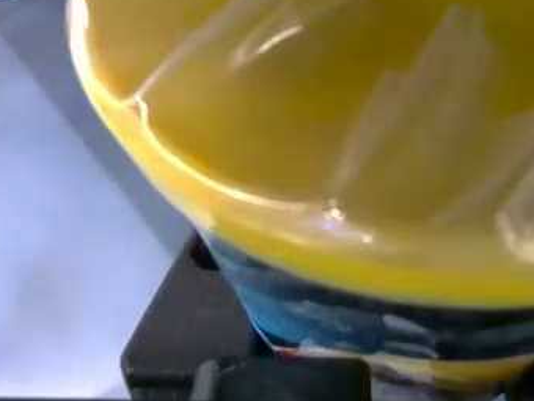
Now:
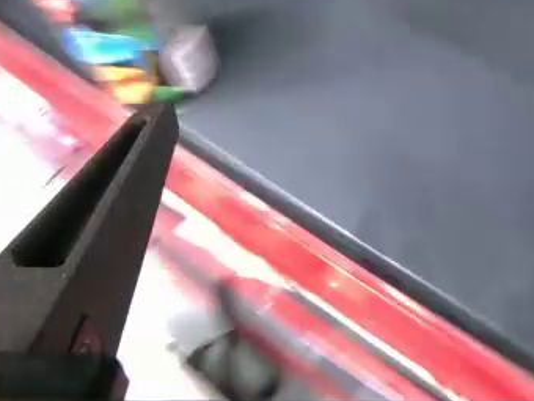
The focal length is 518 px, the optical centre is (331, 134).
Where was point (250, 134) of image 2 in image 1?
out of view
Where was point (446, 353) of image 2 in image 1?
out of view
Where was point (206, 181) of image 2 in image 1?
out of view
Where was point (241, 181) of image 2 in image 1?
out of view
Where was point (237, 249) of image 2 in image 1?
out of view
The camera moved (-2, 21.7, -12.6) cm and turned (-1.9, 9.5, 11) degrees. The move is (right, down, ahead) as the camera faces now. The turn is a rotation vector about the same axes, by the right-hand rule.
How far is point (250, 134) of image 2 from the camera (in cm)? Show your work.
In image 1: out of view, so can't triangulate
Estimated depth ≈ 28.8 cm
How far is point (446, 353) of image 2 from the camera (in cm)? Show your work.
In image 1: out of view, so can't triangulate
Estimated depth ≈ 23.6 cm
